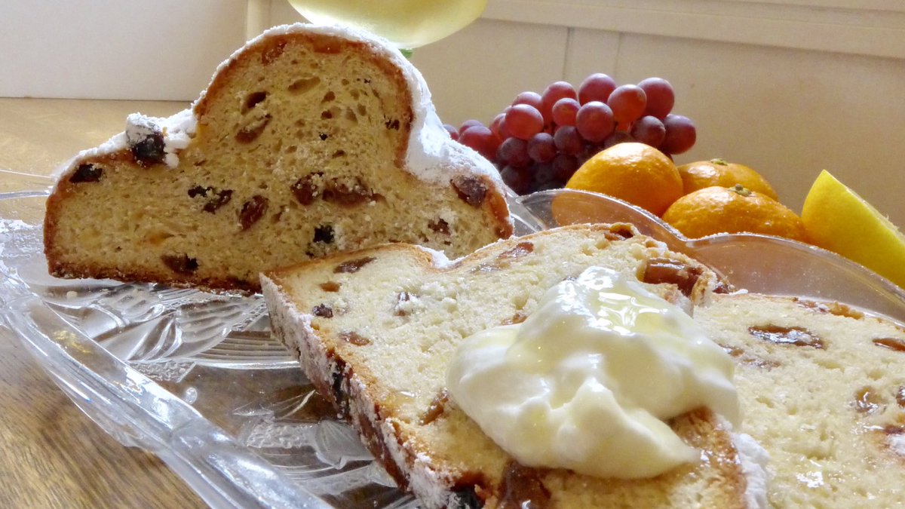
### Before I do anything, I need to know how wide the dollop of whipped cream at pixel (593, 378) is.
2.3 inches

